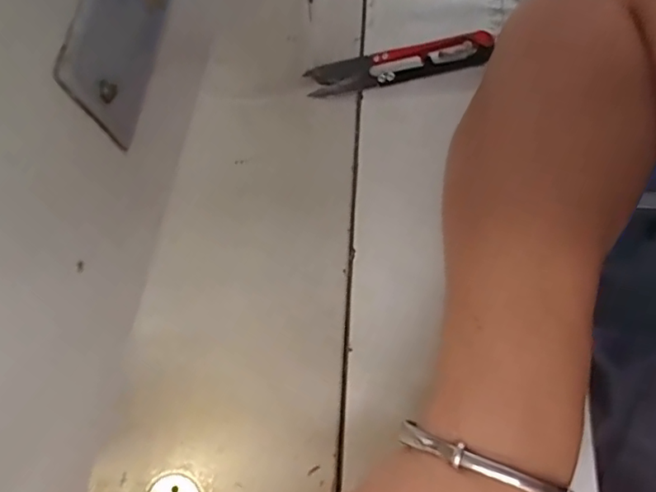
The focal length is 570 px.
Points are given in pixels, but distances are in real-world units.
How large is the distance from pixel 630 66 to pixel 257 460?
23.0cm

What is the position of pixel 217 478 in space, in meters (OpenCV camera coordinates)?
(-0.050, 0.104, 0.254)

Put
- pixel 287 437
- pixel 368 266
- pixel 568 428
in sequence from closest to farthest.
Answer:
pixel 568 428, pixel 287 437, pixel 368 266

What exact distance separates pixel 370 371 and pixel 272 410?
50 mm

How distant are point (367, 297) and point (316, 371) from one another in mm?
45

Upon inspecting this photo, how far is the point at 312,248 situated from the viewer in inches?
11.69

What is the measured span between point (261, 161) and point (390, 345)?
0.404 ft

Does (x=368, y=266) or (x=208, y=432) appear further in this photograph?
(x=368, y=266)

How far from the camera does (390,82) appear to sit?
323 millimetres

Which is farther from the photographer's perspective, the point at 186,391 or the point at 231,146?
the point at 231,146

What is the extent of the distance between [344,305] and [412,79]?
5.53 inches

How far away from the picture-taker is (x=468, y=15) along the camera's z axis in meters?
0.357

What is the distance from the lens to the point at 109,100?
103mm

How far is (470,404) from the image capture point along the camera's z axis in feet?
0.658

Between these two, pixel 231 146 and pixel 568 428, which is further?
pixel 231 146

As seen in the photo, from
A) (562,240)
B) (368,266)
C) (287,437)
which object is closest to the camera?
(562,240)

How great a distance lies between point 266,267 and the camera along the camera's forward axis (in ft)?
0.961

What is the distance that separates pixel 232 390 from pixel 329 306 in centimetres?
6.2

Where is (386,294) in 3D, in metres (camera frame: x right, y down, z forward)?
(0.029, 0.024, 0.284)

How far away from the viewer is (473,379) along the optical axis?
20.5 cm

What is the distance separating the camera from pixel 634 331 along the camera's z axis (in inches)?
19.99

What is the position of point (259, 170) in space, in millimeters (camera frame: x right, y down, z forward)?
(-38, -42, 313)

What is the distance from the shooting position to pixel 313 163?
316 millimetres
